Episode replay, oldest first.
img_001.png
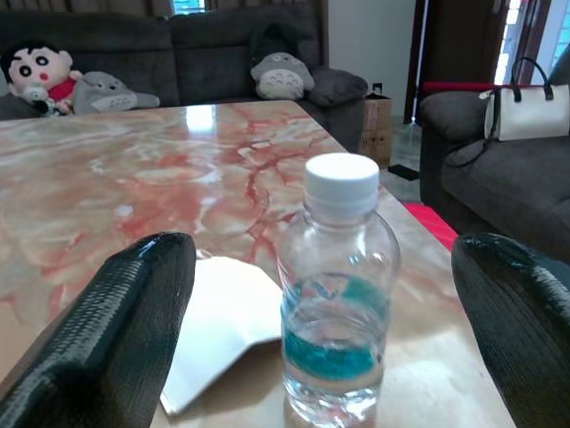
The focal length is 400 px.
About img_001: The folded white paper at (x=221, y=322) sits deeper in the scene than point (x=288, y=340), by 49 millimetres.
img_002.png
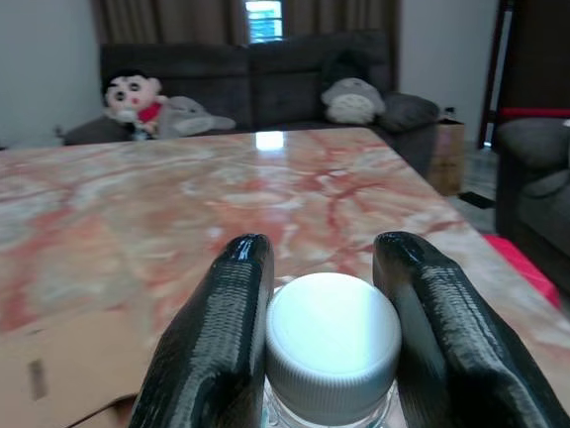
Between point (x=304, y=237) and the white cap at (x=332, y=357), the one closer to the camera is the white cap at (x=332, y=357).
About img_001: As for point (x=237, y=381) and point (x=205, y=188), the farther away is point (x=205, y=188).
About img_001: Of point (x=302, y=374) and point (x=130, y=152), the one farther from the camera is point (x=130, y=152).
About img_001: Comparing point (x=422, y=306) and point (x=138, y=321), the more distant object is point (x=422, y=306).
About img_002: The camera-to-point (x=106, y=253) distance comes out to 409 millimetres.
